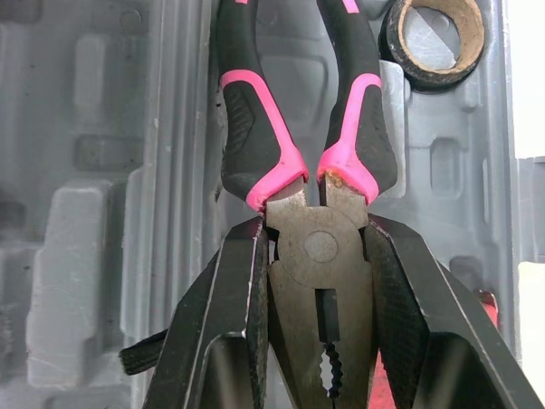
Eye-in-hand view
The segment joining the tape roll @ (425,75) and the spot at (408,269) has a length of 93 millimetres.
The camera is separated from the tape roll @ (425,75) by 129 millimetres.
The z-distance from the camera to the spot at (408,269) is 65 millimetres.
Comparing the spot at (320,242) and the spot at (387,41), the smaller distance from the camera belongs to the spot at (320,242).
